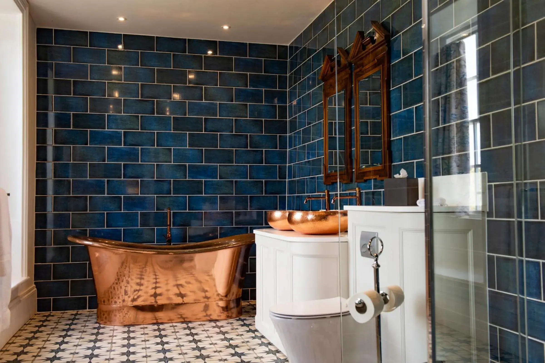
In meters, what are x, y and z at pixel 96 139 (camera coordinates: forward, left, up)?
(4.88, 1.76, 0.42)

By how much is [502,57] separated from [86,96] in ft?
15.5

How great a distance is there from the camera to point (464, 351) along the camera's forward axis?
83 cm

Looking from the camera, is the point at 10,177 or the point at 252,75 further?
the point at 252,75

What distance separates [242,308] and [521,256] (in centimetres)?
439

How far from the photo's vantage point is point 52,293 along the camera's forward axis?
4.73 m

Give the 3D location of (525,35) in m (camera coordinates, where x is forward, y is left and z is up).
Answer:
(0.72, -0.38, 0.22)

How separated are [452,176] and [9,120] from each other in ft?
14.4

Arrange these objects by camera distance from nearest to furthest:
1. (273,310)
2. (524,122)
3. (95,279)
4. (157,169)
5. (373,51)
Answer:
(524,122) → (373,51) → (273,310) → (95,279) → (157,169)

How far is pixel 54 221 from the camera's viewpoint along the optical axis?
15.6 ft

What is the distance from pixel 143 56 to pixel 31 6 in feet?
3.67

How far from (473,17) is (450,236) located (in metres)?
0.37

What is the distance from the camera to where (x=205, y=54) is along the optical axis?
5203mm

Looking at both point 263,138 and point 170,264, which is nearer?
point 170,264

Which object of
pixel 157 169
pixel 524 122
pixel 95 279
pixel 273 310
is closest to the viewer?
pixel 524 122

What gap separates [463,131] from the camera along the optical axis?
826 millimetres

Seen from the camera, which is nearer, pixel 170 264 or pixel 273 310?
pixel 273 310

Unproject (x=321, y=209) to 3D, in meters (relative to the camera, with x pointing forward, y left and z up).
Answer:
(3.98, -0.40, -0.23)

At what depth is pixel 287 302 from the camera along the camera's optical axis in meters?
3.13

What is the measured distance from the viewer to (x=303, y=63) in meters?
4.69

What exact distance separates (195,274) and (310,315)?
7.09 ft

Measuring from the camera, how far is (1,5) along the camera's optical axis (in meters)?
4.00

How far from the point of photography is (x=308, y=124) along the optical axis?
2.52 m
